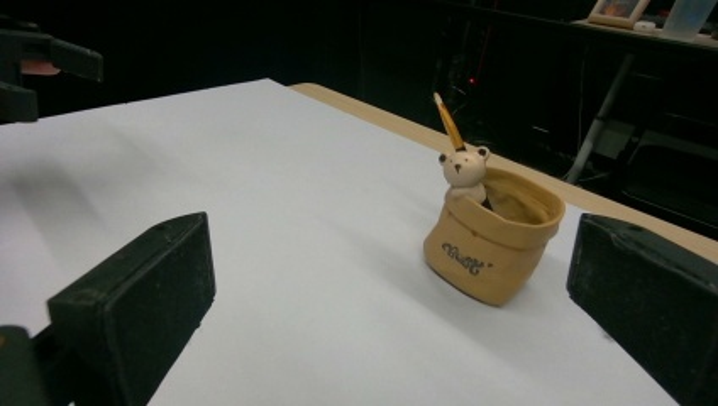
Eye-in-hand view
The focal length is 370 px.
| depth of the tan cup-shaped pot | 24.4cm |
| the tan cup-shaped pot measured width | 7.1cm |
